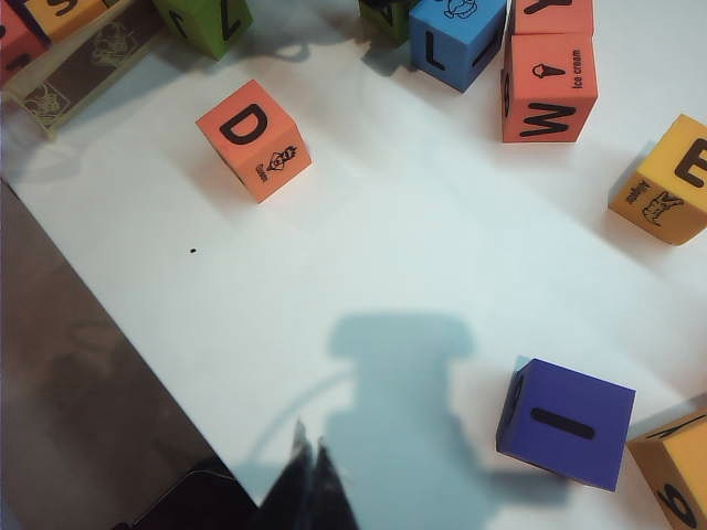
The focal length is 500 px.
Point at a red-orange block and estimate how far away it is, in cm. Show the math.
Location: (254, 135)
Edges: (227, 100), (289, 179)
Size in pixels = sqrt((289 - 227)**2 + (179 - 100)**2) = 100 px
True size ~ 6.7 cm
Depth = focal length * true size / size in pixels = 500 * 6.7 / 100 = 33.5 cm
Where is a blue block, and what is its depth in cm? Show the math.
Location: (566, 419)
Edges: (551, 471), (583, 374)
Size in pixels = sqrt((583 - 551)**2 + (471 - 374)**2) = 102 px
True size ~ 5.1 cm
Depth = focal length * true size / size in pixels = 500 * 5.1 / 102 = 25.0 cm
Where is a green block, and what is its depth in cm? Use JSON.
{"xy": [210, 24], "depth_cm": 39.6}
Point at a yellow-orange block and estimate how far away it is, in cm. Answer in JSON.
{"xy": [668, 453], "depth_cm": 24.4}
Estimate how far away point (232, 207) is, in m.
0.38
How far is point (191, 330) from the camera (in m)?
0.34
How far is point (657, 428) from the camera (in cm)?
28.6
